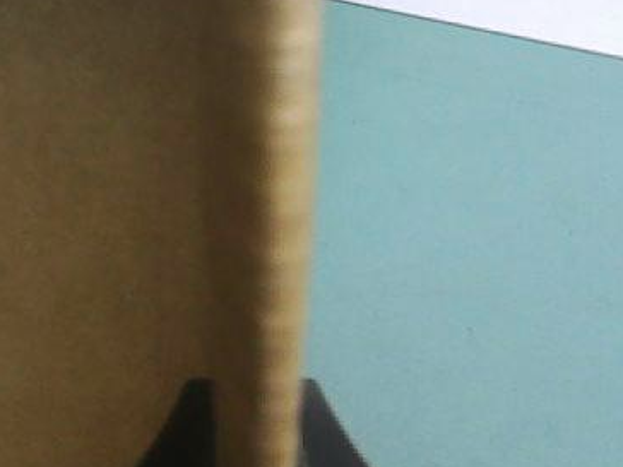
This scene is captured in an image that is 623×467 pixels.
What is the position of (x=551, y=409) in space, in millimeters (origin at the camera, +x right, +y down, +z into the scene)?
(123, 90, 450)

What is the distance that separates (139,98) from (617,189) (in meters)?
0.416

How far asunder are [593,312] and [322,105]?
0.653 feet

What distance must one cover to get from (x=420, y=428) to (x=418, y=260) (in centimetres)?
9.6

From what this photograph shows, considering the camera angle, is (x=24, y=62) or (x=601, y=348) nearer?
(x=24, y=62)

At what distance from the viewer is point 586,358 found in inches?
18.33

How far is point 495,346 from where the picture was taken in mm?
465

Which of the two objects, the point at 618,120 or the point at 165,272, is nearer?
the point at 165,272

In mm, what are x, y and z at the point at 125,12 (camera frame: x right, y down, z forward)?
(-35, -42, 157)

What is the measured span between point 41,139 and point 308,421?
0.088m

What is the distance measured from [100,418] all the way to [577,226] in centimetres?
38.4

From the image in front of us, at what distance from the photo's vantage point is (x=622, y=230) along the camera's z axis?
0.506m

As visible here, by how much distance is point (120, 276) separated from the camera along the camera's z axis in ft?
0.561

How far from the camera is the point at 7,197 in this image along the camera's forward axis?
0.167m

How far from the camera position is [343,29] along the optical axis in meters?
0.566

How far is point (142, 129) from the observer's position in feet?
0.536

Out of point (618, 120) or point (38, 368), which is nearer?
point (38, 368)

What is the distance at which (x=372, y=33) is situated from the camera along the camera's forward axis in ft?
1.856

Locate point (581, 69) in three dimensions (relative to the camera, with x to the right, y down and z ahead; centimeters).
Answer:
(17.2, -10.6, 56.2)

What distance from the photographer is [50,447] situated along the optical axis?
0.591ft

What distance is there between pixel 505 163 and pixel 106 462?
388mm
